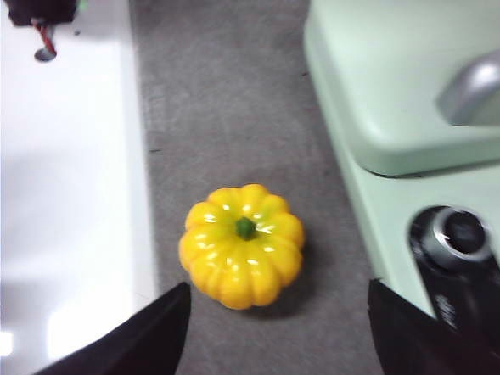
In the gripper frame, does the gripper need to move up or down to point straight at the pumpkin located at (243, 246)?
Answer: Down
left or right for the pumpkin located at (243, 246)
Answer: Left
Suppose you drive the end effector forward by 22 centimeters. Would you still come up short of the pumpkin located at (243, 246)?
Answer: No
